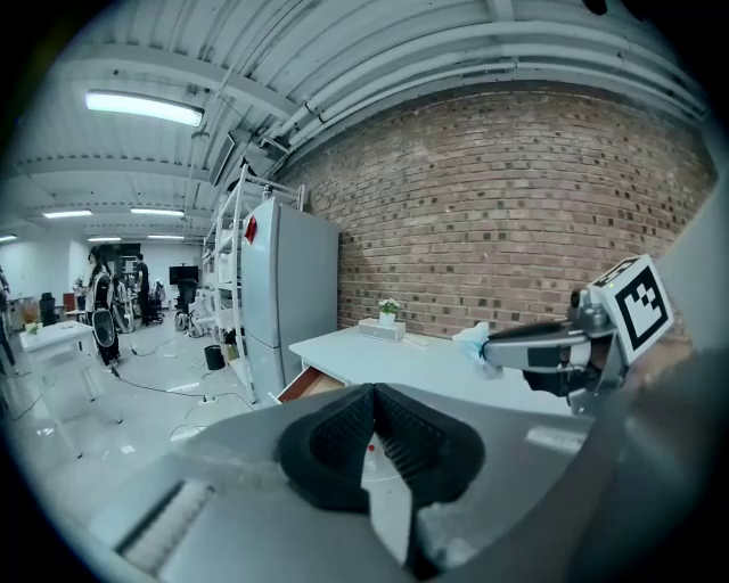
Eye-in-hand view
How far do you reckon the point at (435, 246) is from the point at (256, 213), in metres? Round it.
1.09 metres
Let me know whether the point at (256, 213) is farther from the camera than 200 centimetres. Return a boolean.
False
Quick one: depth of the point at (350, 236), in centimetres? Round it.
125 centimetres
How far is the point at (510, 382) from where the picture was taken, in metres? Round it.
0.47 metres
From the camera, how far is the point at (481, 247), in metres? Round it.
0.77 metres
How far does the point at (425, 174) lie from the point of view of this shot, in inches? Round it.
35 inches
